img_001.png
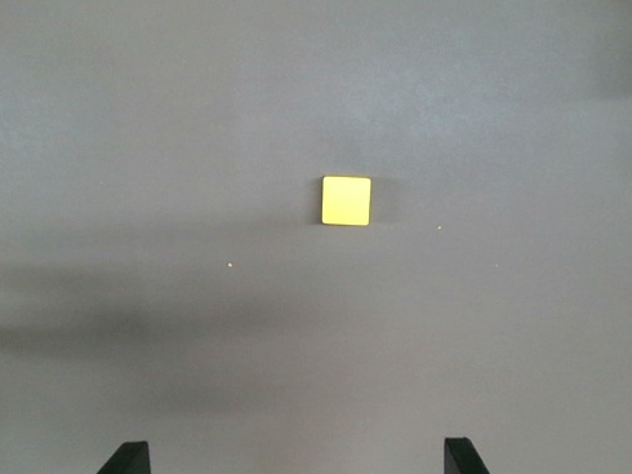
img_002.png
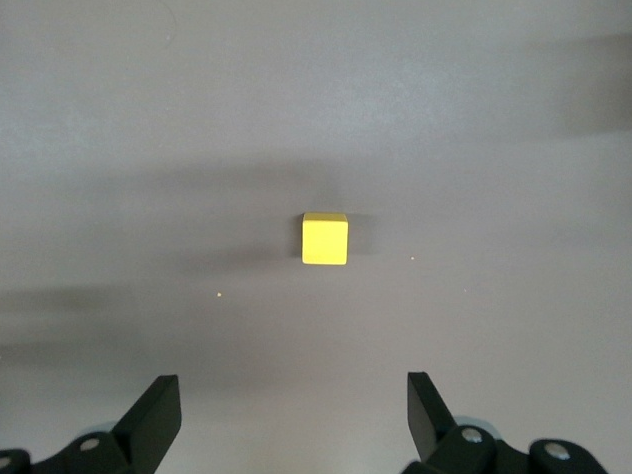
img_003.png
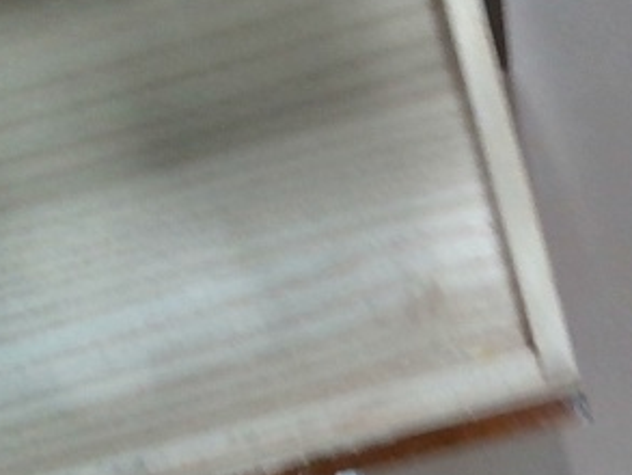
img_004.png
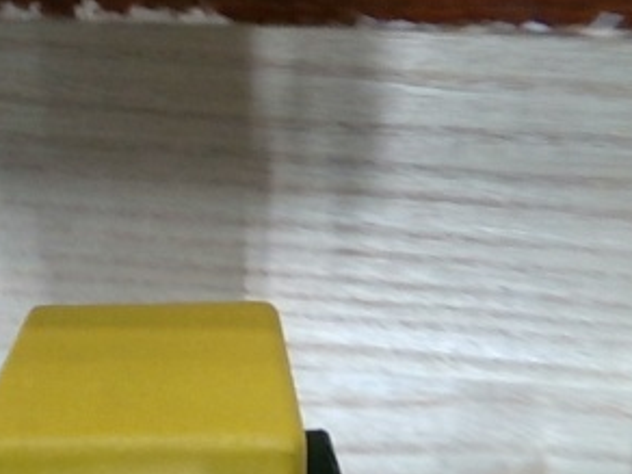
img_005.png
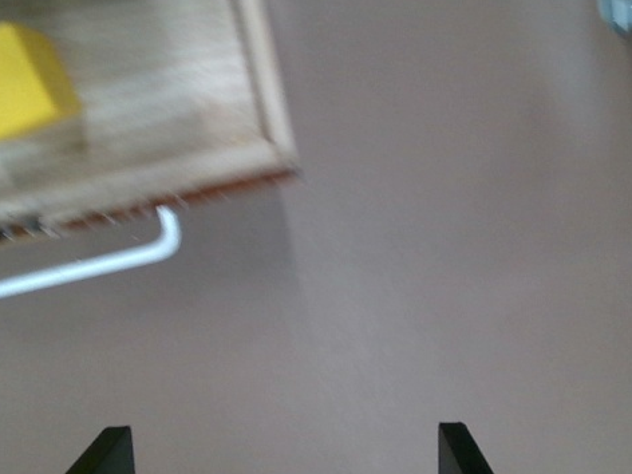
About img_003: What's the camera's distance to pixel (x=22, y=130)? 35.4 centimetres
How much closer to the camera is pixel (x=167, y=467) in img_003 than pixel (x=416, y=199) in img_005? 21.6 centimetres
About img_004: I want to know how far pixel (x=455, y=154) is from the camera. 21.2 centimetres
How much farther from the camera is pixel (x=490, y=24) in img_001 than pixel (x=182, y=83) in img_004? 33.2 centimetres
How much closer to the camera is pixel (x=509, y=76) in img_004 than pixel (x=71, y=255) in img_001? 38.7 centimetres
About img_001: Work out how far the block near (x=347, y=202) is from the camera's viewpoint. 52.4 centimetres
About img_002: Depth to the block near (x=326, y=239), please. 42.4 centimetres
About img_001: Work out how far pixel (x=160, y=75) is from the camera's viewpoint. 55.8 centimetres
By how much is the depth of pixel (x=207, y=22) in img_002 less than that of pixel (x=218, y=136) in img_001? 15.2 centimetres
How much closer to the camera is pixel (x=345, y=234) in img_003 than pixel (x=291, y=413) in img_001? 30.2 centimetres
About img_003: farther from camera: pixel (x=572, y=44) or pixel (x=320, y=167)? pixel (x=572, y=44)
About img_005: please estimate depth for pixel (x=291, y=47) 44.9 centimetres
